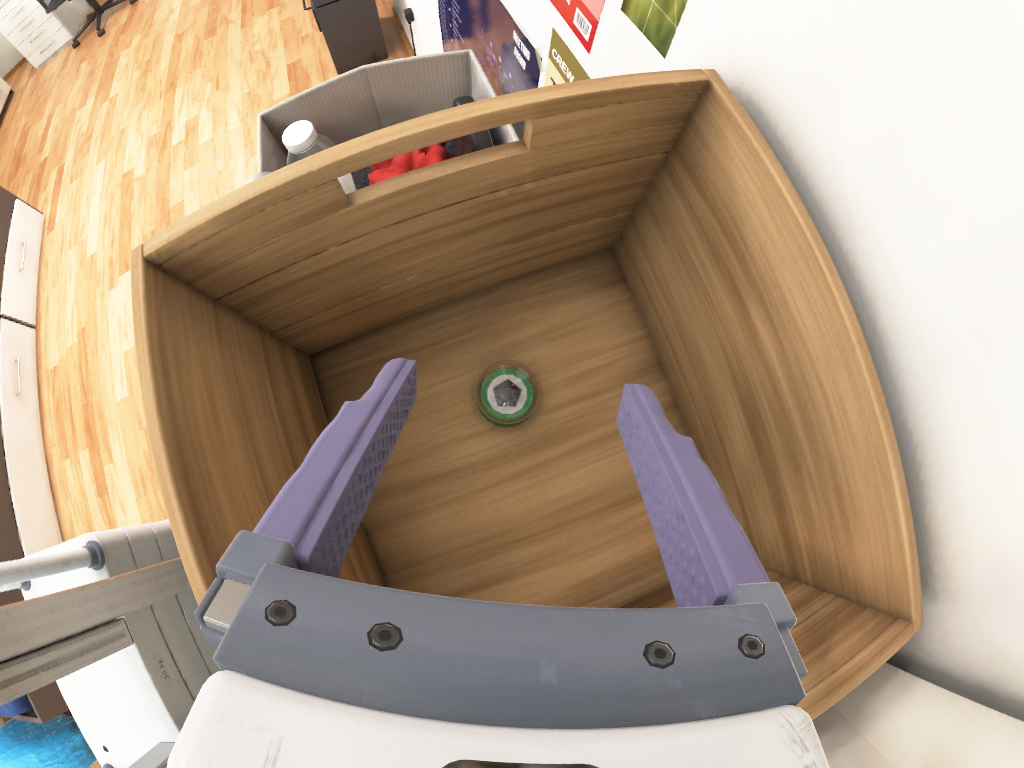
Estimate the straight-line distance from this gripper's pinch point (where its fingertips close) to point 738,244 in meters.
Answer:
0.17

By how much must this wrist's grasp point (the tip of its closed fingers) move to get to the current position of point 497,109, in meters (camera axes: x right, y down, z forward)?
(-0.009, -0.129, 0.013)

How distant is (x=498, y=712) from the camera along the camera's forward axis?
1.70 inches

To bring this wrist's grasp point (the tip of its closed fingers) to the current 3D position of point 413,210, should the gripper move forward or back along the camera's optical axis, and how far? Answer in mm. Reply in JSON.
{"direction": "forward", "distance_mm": 72}

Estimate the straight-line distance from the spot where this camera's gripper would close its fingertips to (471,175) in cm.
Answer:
13.2

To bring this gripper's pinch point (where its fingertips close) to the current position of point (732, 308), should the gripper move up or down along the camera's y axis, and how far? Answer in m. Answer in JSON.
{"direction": "up", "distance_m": 0.052}

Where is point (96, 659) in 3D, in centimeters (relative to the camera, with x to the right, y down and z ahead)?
(-51.5, 34.2, 31.3)

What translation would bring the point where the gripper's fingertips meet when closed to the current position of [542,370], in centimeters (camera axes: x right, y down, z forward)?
(2.5, -1.5, 23.7)

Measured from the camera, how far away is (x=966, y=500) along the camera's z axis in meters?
0.14

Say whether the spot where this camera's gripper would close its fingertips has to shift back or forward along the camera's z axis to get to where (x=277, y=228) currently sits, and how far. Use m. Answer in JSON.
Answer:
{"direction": "forward", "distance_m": 0.033}

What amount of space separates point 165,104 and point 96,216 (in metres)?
0.58

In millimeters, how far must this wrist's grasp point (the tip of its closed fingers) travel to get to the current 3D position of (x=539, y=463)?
235

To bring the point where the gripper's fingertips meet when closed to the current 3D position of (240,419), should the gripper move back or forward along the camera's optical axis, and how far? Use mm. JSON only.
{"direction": "forward", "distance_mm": 62}

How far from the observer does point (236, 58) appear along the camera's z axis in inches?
52.76

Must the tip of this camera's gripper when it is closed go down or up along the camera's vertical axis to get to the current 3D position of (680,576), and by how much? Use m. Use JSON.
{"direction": "down", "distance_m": 0.041}

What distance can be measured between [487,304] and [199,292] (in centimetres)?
25.3

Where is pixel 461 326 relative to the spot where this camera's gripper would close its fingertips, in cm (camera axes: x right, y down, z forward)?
(-4.9, -5.5, 24.0)

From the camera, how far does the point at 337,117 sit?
640 millimetres

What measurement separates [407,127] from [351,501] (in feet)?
0.54

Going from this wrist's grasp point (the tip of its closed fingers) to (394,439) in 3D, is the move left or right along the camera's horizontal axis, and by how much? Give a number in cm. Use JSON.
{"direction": "left", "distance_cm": 3.9}
